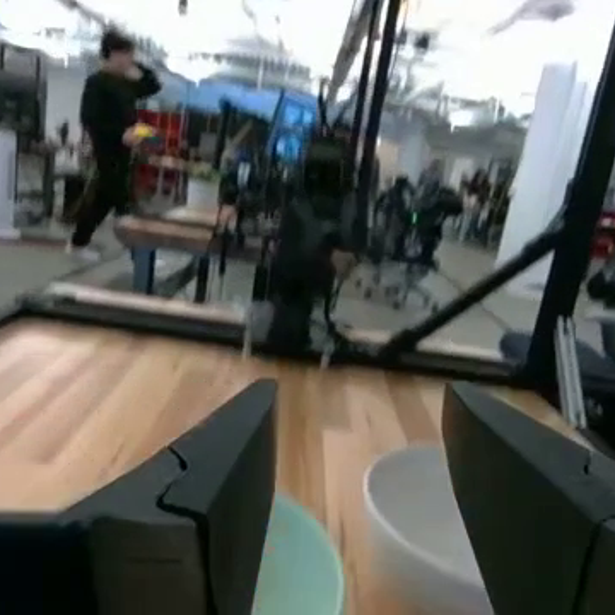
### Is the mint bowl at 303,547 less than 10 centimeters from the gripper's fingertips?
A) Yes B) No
B)

